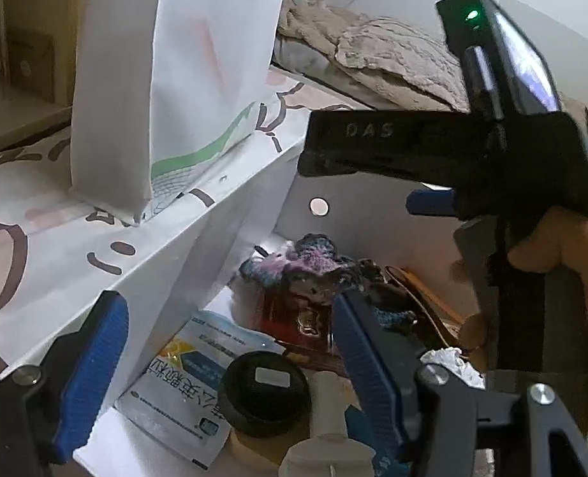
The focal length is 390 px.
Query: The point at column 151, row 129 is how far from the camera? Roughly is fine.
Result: Close to 28 cm.
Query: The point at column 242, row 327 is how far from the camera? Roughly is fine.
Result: Close to 28 cm.
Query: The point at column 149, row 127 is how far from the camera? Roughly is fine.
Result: Close to 28 cm.
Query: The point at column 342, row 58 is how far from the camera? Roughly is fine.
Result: Close to 79 cm.
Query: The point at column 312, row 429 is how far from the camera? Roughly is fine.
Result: Close to 19 cm.
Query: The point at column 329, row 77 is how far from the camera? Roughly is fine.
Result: Close to 81 cm.
